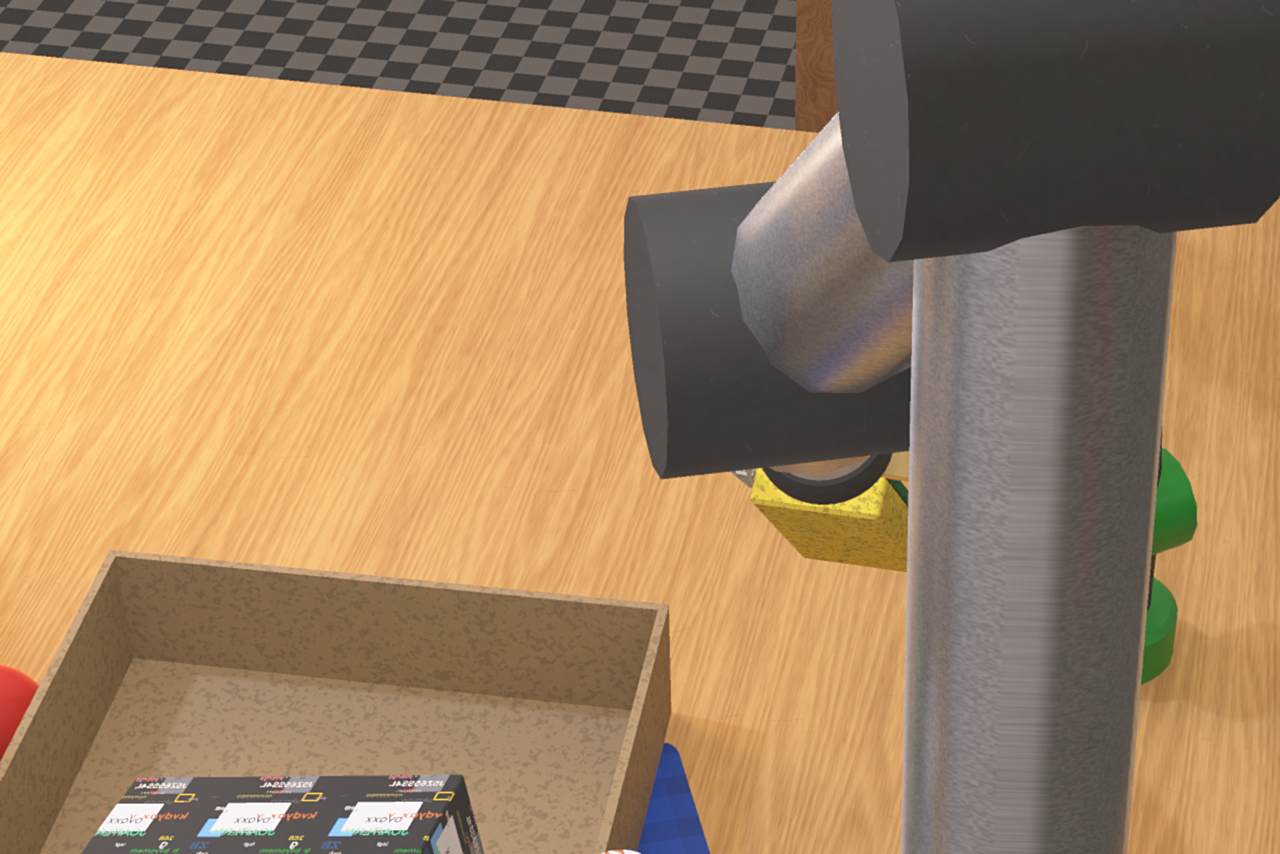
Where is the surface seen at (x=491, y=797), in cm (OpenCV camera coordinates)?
(-7.6, 18.9, 142.0)

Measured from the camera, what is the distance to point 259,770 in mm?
1440

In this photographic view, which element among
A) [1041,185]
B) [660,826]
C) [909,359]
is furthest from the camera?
[660,826]

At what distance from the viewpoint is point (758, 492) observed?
1.30 m

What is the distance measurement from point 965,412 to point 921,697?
0.420 ft

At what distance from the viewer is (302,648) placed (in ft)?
4.87

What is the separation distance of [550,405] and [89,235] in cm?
37.0

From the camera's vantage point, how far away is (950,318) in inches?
34.60

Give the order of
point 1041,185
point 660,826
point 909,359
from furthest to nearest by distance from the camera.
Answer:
1. point 660,826
2. point 909,359
3. point 1041,185

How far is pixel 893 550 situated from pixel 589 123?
0.70 m

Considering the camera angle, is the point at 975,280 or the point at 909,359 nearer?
the point at 975,280

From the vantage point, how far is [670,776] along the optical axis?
1.43 metres

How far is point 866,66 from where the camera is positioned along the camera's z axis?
852mm

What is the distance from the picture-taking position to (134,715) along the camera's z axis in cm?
147.6

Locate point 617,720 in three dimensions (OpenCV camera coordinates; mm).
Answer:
(-12, 154, 1464)

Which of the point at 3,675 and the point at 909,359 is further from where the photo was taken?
the point at 3,675

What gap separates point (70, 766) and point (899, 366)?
23.86 inches

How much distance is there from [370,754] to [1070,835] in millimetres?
553

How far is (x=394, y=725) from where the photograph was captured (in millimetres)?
1465

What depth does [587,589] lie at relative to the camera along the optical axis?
1553mm

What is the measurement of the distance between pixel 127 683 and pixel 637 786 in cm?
30.3

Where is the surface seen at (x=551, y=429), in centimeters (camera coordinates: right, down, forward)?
(-5.3, 0.2, 167.2)
